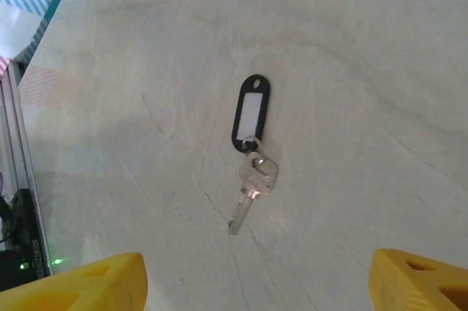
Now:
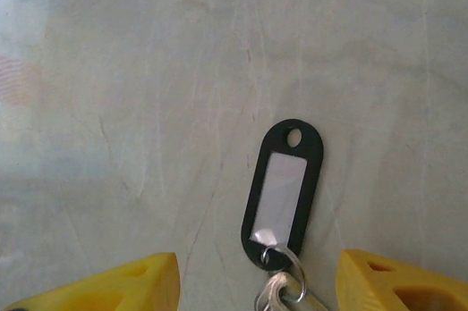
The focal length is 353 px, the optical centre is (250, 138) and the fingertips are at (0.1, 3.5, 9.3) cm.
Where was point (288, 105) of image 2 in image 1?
[253, 67]
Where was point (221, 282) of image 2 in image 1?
[222, 169]
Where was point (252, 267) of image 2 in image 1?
[238, 153]
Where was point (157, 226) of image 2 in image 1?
[184, 149]
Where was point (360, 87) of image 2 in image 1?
[287, 54]
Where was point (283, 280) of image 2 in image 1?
[253, 155]
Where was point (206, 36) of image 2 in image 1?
[208, 36]
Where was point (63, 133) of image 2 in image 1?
[114, 108]
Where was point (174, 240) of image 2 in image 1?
[194, 154]
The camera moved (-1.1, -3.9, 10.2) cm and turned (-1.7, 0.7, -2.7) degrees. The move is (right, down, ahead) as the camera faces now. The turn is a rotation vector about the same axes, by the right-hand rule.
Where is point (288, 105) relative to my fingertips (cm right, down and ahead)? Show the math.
Same point in image 1: (253, 67)
Lens distortion: small
Corrected for the turn = (253, 67) rotated by (1.7, -0.7, 2.7) degrees = (252, 56)
Disparity in y = 56 - 105 = -49 px
Pixels from centre = 56 - 138 = -82 px
Depth = (focal length * move down - pixels from centre * move ahead) / disparity = (353 * (-3.9) - (-82) * 10.2) / (-49) = (-1376.7 - (-836.4)) / (-49) = -540.3 / (-49) = 11.0 cm
Right of the camera = (x - centre x) * depth / focal length = (288 - 250) * 11.0 / 353 = 1.2 cm
Down from the camera = (y - centre y) * depth / focal length = (105 - 138) * 11.0 / 353 = -1.0 cm
Offset = (right, down, depth) - fingertips = (1.2, -1.0, 11.0) - (0.1, 3.5, 9.3) = (1.1, -4.5, 1.7) cm
Between the fingers? no
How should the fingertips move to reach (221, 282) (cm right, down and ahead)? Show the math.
Same point in image 1: (222, 169)
Lens distortion: small
Corrected for the turn = (222, 169) rotated by (1.7, -0.7, 2.7) degrees = (217, 157)
Disparity in y = 157 - 282 = -125 px
Pixels from centre = 157 - 138 = 19 px
Depth = (focal length * move down - pixels from centre * move ahead) / disparity = (353 * (-3.9) - 19 * 10.2) / (-125) = (-1376.7 - 193.8) / (-125) = -1570.5 / (-125) = 12.6 cm
Right of the camera = (x - centre x) * depth / focal length = (221 - 250) * 12.6 / 353 = -1.0 cm
Down from the camera = (y - centre y) * depth / focal length = (282 - 138) * 12.6 / 353 = 5.1 cm
Offset = (right, down, depth) - fingertips = (-1.0, 5.1, 12.6) - (0.1, 3.5, 9.3) = (-1.1, 1.6, 3.3) cm
Between the fingers? no
